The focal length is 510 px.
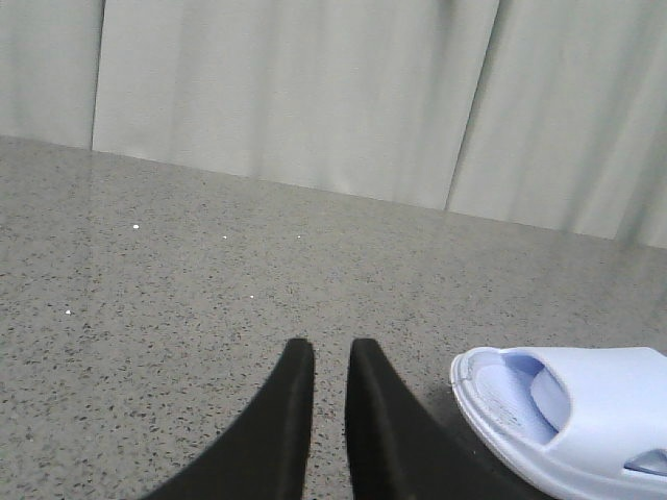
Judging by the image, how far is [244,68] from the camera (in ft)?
1.890

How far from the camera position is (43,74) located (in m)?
0.544

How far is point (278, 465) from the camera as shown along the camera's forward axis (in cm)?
6.8

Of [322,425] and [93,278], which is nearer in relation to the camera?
[322,425]

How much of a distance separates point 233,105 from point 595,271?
447 mm

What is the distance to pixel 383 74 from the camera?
60.3 centimetres

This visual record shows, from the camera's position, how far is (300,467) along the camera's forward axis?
0.071m

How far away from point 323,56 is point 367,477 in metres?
0.570

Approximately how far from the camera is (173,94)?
56.8 centimetres

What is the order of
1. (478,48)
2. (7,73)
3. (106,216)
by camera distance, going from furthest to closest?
(478,48) > (7,73) > (106,216)

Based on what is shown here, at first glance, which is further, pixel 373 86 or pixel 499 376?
pixel 373 86

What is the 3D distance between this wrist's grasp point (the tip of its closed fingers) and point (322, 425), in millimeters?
161

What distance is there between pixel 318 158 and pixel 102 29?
26.9 centimetres

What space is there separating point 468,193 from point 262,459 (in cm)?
63.6

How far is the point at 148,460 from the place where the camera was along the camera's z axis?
0.726 ft

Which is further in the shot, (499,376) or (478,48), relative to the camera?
(478,48)

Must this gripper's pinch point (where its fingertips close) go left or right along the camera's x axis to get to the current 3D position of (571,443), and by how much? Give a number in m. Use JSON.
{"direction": "right", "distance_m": 0.106}

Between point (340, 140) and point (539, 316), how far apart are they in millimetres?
313

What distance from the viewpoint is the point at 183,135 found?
0.589m

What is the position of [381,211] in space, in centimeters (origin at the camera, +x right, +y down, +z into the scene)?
(5.7, -2.0, 60.6)

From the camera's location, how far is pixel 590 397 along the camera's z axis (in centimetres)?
24.9

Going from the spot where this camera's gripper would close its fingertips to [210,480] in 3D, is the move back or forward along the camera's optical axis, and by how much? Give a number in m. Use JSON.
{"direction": "back", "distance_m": 0.052}

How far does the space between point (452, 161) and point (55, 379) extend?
1.701ft

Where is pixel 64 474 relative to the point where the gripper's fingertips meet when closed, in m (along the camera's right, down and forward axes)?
(-0.107, 0.065, 0.090)

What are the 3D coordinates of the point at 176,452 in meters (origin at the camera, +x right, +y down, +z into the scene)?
(-0.069, 0.099, 0.228)

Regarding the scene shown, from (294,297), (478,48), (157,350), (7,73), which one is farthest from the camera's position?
(478,48)

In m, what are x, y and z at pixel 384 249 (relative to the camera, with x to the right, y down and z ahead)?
(0.049, 0.020, 0.499)
